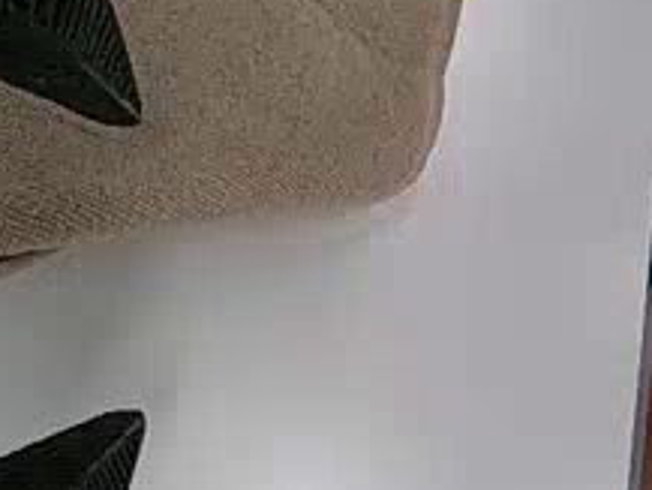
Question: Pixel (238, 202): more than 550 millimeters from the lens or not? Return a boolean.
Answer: False

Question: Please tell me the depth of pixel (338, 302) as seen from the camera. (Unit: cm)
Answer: 30.0 centimeters.

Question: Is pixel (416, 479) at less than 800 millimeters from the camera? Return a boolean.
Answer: True

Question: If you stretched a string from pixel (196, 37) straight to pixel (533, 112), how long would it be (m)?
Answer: 0.223 meters.

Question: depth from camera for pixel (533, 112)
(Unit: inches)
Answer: 15.6 inches.

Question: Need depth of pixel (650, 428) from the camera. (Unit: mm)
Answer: 1969 millimeters.

